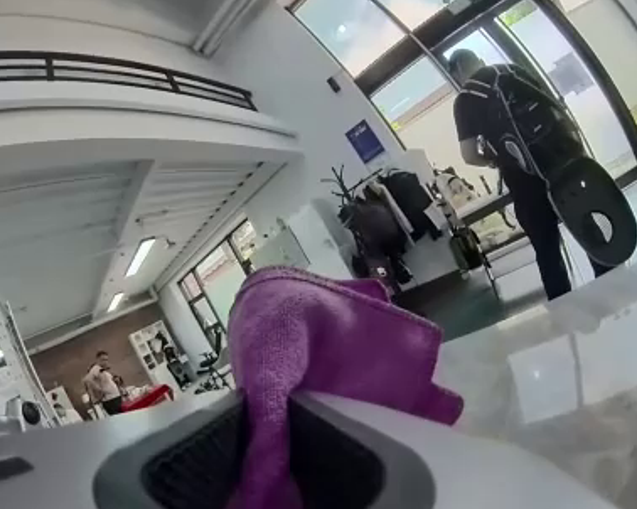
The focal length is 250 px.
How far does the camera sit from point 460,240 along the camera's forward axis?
2584 mm

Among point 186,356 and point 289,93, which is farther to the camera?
point 186,356

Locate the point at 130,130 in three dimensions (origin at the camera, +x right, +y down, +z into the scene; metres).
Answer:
(-1.293, -0.916, 1.406)

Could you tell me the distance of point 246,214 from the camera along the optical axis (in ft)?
13.396

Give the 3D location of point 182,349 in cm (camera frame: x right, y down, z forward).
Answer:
(-320.1, 231.0, 528.2)

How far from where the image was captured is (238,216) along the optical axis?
4312 millimetres

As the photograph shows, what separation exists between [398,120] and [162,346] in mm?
6304

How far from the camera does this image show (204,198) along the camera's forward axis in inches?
140.59

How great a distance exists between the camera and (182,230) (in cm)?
407.4

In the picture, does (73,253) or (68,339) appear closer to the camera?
(73,253)

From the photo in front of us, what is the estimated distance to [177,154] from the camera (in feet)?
6.234

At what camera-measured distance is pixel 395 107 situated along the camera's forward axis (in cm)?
303.1

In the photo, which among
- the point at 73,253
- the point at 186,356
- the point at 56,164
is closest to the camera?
the point at 56,164

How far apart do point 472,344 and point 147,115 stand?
2.336m

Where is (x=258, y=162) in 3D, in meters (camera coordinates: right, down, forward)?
(-0.857, -1.382, 3.606)

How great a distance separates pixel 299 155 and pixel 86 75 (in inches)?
105.37

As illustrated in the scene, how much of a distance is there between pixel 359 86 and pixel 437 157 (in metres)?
1.346

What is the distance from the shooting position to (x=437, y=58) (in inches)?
102.26

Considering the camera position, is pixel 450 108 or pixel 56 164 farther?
pixel 450 108

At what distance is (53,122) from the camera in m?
0.952

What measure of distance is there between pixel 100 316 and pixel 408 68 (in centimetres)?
729.1

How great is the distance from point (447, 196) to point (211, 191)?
3.063 metres

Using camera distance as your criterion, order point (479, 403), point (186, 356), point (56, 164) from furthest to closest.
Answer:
1. point (186, 356)
2. point (56, 164)
3. point (479, 403)
